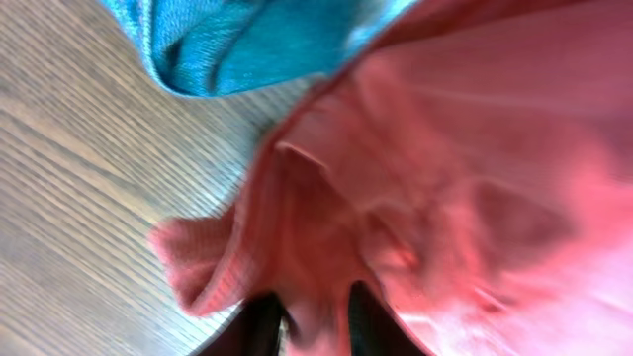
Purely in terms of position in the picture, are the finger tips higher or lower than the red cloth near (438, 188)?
In the picture, the finger tips appear lower than the red cloth near (438, 188).

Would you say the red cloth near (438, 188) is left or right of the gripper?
With respect to the fingers, the red cloth near (438, 188) is located on the right.

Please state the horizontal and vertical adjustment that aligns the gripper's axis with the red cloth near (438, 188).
Aligning the claw with the red cloth near (438, 188) in the end effector's frame takes 1.5 in to the right and 1.0 in up.

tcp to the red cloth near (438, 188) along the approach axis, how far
The gripper's remaining advance to be level with the red cloth near (438, 188) is 0.7 in.

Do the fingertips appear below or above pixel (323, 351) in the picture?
The fingertips appear above pixel (323, 351) in the picture.

